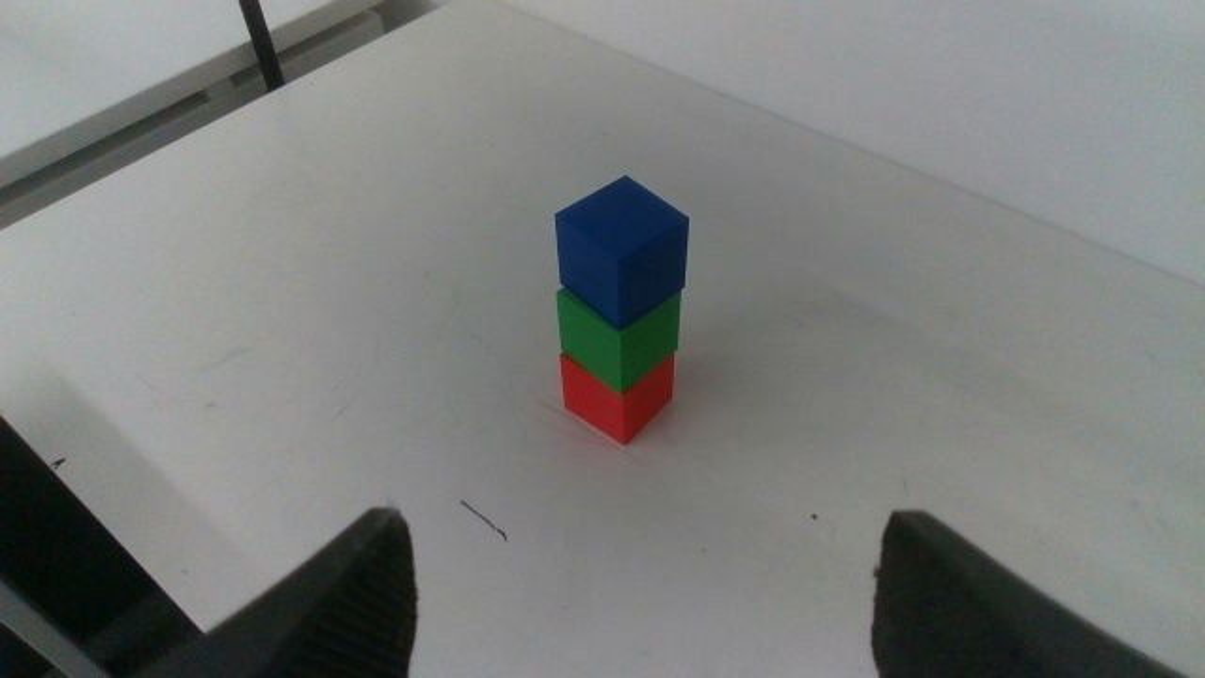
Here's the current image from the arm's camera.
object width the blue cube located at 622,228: 3 inches.
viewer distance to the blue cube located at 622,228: 16 inches.
